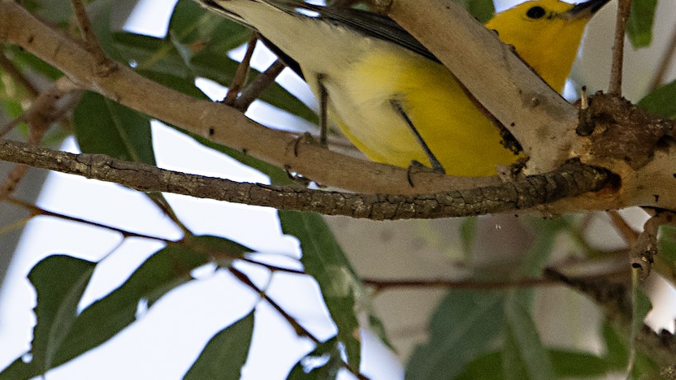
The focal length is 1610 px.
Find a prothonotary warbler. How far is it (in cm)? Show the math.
Position in the image: (407, 75)
Opposite edges: (199, 2), (559, 89)
Size in the image = sqrt((559 - 199)^2 + (89 - 2)^2) = 370 px
Real size ≈ 13.3 cm
Depth = focal length * real size / size in the image = 1610 * 13.3 / 370 = 57.9 cm
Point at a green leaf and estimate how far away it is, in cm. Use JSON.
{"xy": [122, 304], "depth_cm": 53.2}
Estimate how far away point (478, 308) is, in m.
0.64
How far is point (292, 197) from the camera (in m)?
0.36
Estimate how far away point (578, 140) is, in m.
0.39
